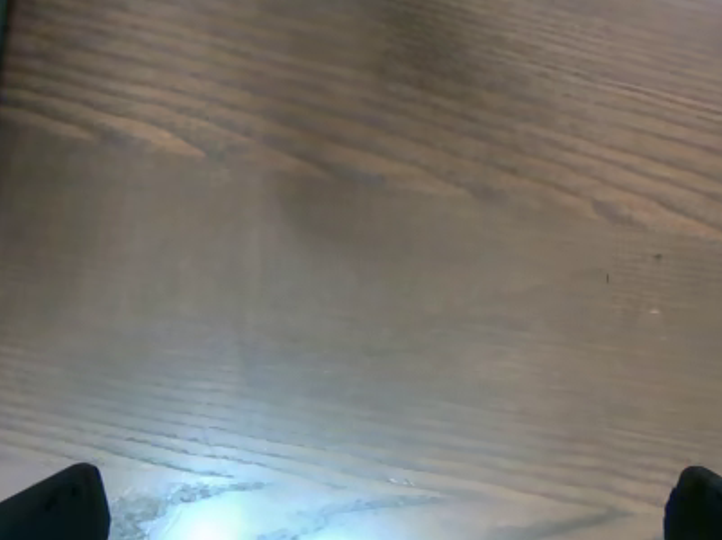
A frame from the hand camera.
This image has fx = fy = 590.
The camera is 0.347 meters above the tabletop.
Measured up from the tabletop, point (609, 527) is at 0.000 meters.
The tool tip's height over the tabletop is 0.251 meters.
